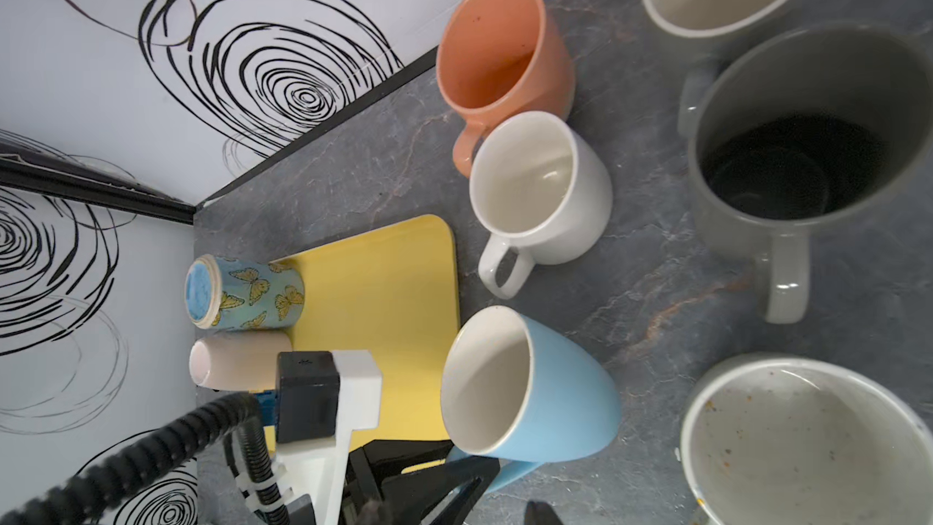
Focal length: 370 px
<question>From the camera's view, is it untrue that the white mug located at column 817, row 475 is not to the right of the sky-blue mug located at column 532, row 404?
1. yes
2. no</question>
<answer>1. yes</answer>
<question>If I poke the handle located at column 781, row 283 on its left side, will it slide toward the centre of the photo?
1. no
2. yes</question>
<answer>1. no</answer>
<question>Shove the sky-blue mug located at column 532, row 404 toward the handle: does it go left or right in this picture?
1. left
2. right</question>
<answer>2. right</answer>
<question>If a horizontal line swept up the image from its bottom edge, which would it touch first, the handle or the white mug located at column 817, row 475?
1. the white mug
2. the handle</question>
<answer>1. the white mug</answer>
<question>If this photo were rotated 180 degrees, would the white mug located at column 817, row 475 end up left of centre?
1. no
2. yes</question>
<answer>2. yes</answer>
